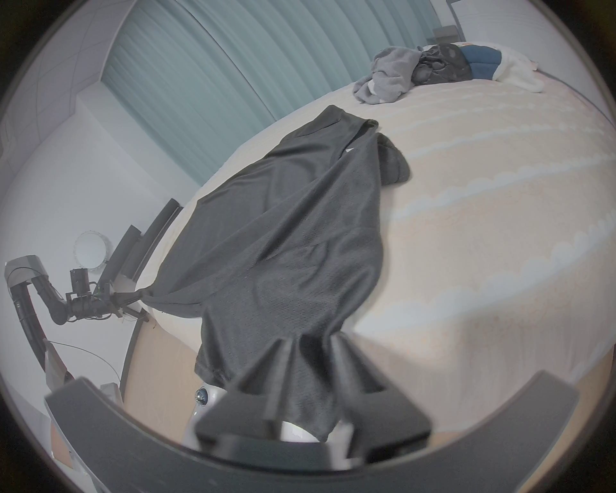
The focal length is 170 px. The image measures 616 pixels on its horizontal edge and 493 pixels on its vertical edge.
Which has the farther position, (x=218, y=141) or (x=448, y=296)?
(x=218, y=141)

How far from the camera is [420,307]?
7.8 centimetres

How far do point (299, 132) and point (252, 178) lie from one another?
152mm

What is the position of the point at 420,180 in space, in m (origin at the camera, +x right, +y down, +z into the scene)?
(0.099, -0.059, 0.124)

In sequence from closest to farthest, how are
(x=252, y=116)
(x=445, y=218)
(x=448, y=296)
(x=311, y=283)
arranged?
(x=448, y=296)
(x=445, y=218)
(x=311, y=283)
(x=252, y=116)

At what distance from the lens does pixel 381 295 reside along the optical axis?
3.70 inches

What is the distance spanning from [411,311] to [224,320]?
0.581ft

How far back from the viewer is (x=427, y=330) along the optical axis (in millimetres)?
70

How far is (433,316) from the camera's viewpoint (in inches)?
2.82

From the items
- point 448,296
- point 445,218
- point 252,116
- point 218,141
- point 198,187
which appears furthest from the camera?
point 198,187

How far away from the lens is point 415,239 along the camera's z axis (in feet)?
0.33

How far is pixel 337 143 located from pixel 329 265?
200 millimetres

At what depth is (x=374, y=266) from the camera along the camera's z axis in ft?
0.38

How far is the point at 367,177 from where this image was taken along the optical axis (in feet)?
0.49

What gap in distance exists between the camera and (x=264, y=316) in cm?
14.1

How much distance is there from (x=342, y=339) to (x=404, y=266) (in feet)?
0.20

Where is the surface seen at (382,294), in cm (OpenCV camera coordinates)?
(4.5, 2.8, 9.4)

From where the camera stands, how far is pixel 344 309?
113 millimetres

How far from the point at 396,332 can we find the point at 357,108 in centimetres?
45.8

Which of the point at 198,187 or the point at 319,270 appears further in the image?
the point at 198,187

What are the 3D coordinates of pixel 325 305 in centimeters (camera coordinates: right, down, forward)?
(1.3, 4.3, 11.8)

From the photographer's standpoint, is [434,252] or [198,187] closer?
[434,252]

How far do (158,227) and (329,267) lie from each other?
2417 mm
